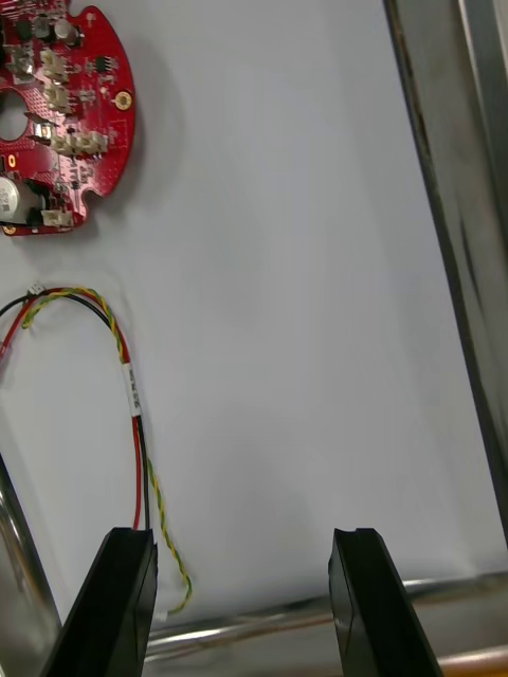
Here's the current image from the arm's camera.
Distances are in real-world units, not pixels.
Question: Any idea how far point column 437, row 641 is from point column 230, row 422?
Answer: 12.3 centimetres.

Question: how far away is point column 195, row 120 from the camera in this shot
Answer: 16.5 centimetres.

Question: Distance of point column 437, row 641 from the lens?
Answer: 17.0 centimetres.

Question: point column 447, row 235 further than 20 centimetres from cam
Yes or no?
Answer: No.

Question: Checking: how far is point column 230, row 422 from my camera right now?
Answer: 18.4 centimetres.

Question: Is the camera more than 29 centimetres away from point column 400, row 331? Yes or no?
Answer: No.

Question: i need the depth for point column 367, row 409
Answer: 17.8 centimetres.

